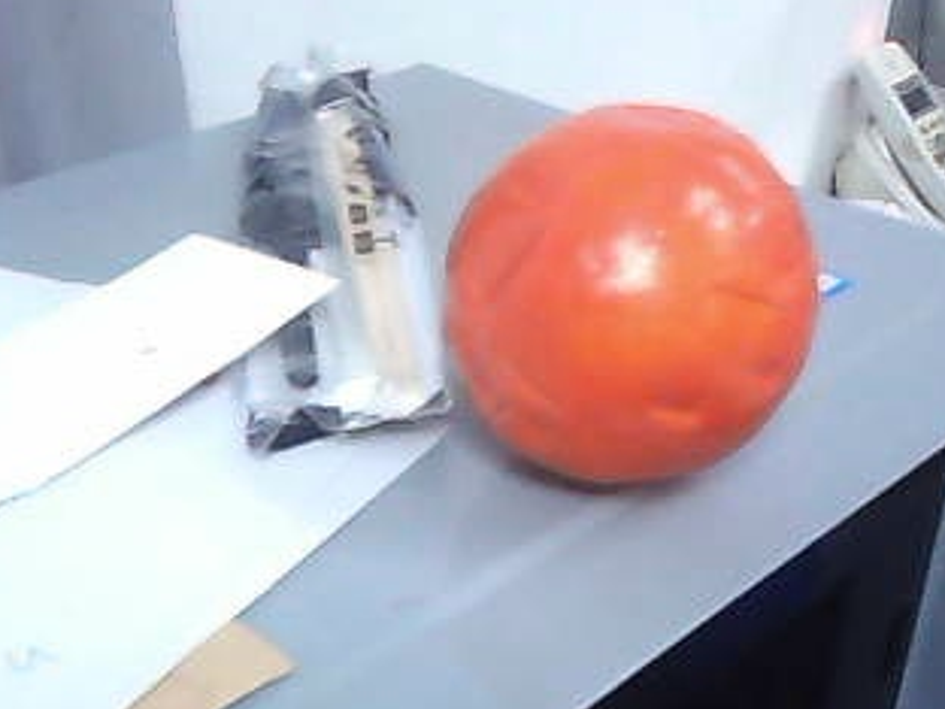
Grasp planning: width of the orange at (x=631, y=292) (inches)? Around 2.9 inches
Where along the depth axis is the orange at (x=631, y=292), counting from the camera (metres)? Around 0.252 metres
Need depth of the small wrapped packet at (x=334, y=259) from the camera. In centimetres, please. Around 36.2 centimetres
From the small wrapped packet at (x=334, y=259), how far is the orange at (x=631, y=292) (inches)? Around 5.2 inches
